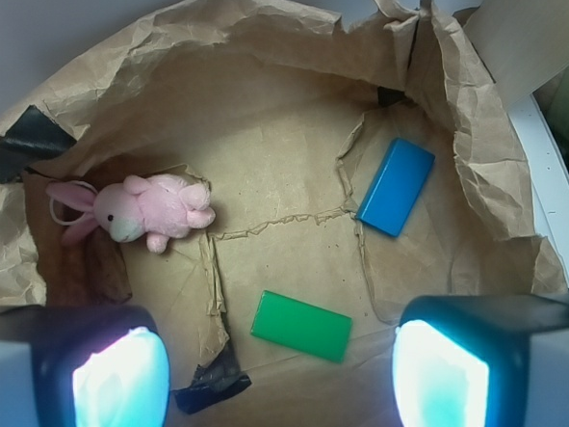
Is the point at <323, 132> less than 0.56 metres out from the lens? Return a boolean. True
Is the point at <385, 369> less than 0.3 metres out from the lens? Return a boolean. True
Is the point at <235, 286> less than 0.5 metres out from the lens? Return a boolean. True
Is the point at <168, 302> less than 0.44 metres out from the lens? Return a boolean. True
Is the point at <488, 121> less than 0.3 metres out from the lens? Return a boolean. True
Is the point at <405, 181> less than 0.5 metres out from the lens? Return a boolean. True
